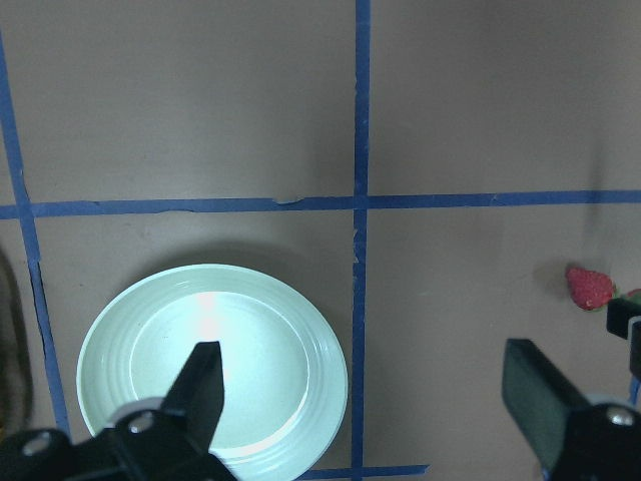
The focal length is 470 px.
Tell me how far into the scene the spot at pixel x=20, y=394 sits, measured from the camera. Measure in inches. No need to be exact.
14 in
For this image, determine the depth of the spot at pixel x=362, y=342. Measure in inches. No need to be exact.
15 in
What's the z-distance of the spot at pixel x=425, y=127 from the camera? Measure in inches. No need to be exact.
13 in
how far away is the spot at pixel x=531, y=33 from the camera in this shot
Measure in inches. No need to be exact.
13 in
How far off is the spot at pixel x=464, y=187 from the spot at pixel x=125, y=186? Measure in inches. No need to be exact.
10 in
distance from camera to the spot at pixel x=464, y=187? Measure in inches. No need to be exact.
14 in
